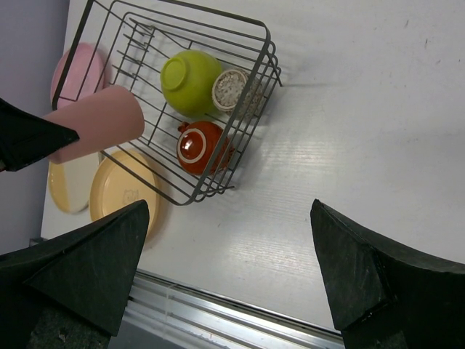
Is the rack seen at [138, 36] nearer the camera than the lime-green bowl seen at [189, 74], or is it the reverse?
lime-green bowl
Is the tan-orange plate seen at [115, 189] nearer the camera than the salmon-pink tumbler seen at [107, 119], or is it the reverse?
salmon-pink tumbler
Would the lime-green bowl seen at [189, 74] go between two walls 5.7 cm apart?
no
